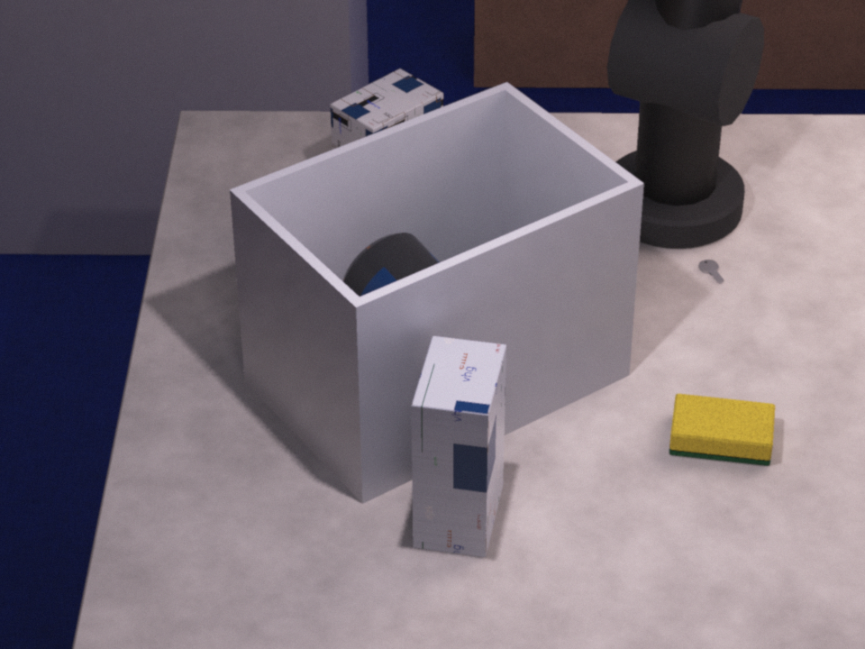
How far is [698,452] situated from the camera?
1854 mm

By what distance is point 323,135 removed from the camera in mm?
2259

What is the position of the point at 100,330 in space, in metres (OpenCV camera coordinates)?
(-0.518, 0.009, 3.236)

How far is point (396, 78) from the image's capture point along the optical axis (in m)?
2.048

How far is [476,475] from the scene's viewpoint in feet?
5.589

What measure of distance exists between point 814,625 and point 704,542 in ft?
0.412

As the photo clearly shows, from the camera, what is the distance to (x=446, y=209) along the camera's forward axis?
6.444ft

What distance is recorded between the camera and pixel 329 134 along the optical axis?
2.260 m

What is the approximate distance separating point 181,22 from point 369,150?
1315 mm

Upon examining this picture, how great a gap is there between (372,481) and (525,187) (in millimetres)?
338

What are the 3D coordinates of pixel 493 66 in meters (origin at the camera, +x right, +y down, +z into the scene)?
(0.110, -0.466, 3.741)

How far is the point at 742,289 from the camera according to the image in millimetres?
2046

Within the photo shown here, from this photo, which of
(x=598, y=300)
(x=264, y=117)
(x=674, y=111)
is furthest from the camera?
(x=264, y=117)

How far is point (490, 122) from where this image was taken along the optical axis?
1.936 meters

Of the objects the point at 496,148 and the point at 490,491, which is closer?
the point at 490,491

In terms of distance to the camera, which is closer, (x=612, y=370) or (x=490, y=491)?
(x=490, y=491)

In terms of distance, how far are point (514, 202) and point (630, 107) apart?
1779 mm
